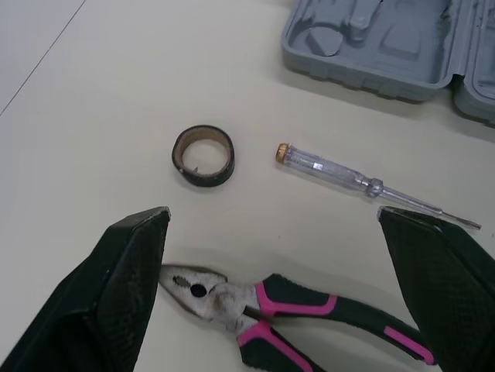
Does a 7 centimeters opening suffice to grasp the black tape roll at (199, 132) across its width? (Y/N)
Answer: Y
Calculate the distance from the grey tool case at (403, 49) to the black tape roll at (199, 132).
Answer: about 16.3 centimeters
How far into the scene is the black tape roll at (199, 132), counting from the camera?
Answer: about 20.7 centimeters
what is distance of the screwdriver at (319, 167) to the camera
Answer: about 20.1 centimeters
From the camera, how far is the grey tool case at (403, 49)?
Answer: about 22.5 centimeters
